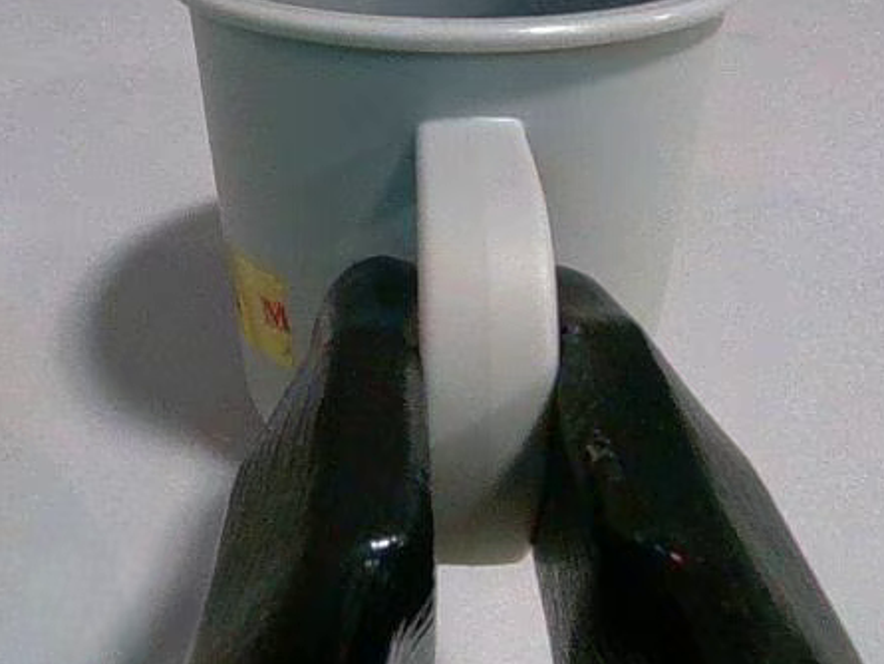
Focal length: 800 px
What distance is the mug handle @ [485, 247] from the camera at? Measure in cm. Approximately 7.4 cm.
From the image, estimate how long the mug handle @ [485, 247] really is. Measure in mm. Approximately 49 mm.
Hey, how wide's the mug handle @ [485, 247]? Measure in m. Approximately 0.012 m.
